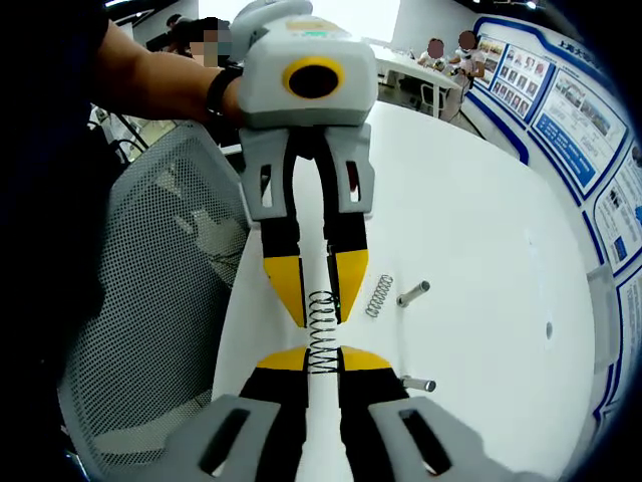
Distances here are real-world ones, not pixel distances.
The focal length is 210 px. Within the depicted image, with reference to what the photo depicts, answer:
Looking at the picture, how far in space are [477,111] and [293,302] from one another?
3.86 meters

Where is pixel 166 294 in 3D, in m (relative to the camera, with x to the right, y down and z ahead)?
(-0.168, 0.049, 0.175)

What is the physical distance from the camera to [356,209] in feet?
0.40

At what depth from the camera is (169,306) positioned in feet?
0.58

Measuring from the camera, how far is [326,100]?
91mm

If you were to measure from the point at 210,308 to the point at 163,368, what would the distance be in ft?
0.33

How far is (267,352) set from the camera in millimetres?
203

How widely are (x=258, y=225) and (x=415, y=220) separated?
0.867 feet

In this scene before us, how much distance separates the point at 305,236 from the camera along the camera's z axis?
0.911ft

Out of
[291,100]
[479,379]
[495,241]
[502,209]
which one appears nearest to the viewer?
[291,100]

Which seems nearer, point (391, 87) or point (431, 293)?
point (431, 293)

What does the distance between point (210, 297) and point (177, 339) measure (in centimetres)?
7.2

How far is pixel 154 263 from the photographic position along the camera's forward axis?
16.6 cm

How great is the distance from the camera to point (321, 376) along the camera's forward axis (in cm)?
19.6

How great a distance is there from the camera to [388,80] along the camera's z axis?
8.529 ft

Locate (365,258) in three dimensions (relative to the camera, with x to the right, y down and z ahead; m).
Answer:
(0.024, 0.006, 0.125)

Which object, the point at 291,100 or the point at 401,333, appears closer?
the point at 291,100
